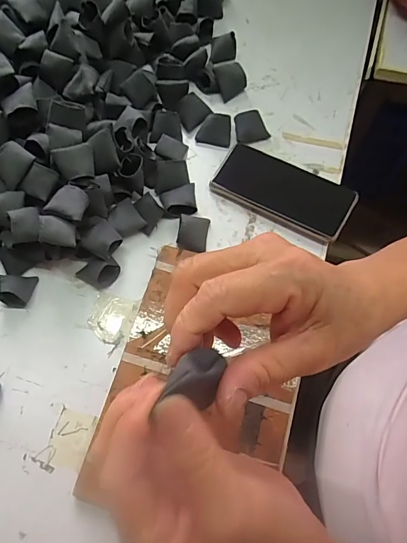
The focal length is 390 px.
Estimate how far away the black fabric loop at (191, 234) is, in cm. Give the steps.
Opposite edges: (197, 215), (191, 252)
Actual size ≈ 4.4 cm
Size in the image = √((197 - 191)² + (252 - 215)²) = 37 px
Depth = focal length · actual size / size in the image = 390 · 4.4 / 37 = 46.4 cm
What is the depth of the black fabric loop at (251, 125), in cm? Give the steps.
Opposite edges: (235, 133), (269, 133)
Actual size ≈ 4.4 cm
Size in the image = 269 - 235 = 34 px
Depth = focal length · actual size / size in the image = 390 · 4.4 / 34 = 50.5 cm
